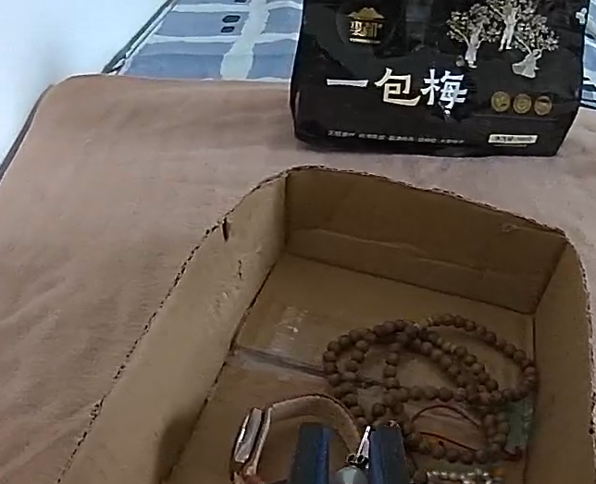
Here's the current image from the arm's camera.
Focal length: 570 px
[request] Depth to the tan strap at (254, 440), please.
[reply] 217 mm
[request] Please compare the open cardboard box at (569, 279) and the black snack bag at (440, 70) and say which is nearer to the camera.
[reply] The open cardboard box
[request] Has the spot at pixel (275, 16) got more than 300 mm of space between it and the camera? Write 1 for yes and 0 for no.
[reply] 1
